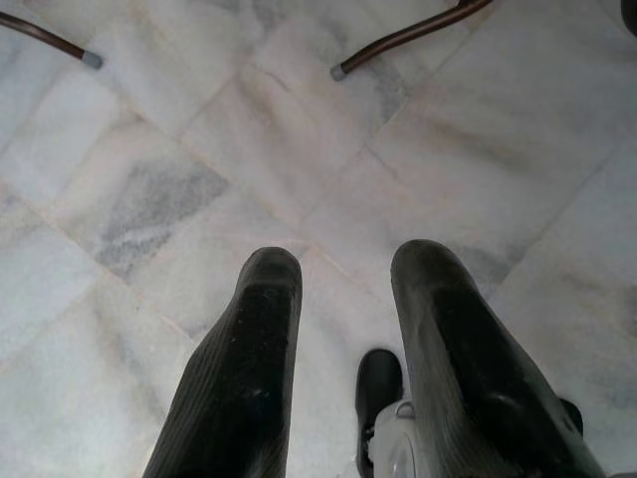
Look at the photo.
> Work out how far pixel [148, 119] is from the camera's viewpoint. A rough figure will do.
Approximately 29 inches.
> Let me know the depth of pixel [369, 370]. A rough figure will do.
It's roughly 24 inches from the lens.
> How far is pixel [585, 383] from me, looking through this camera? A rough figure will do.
24 inches from the camera.
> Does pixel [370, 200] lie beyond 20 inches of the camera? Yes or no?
Yes
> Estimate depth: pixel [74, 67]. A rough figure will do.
Around 30 inches.
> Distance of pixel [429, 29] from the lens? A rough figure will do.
Maybe 24 inches.
